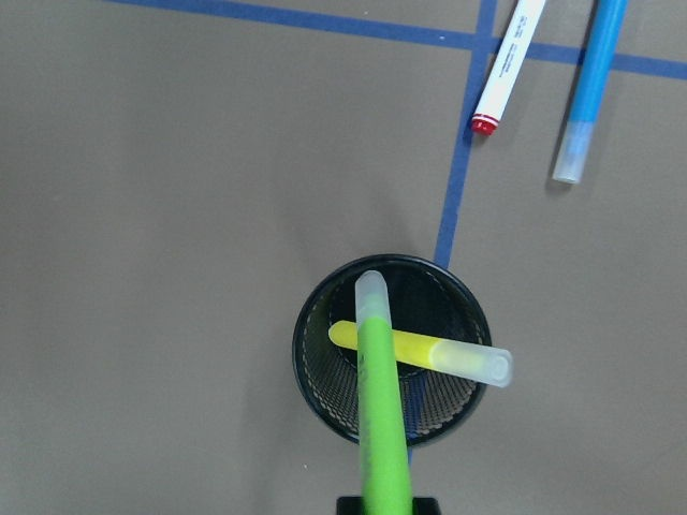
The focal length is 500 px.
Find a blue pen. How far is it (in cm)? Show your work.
Pixel: (607, 26)
Endpoints: (577, 86), (603, 93)
Apparent span = √((603 − 577)² + (93 − 86)²) = 27 px
Real span ≈ 1.5 cm
Depth = focal length × real span ÷ apparent span = 500 × 1.5 ÷ 27 = 27.8 cm
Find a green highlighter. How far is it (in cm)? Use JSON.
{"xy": [388, 493], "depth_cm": 13.5}
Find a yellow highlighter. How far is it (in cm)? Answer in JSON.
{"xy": [483, 364], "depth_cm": 20.1}
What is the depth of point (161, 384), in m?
0.333
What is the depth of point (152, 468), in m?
0.336
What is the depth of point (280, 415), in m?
0.327
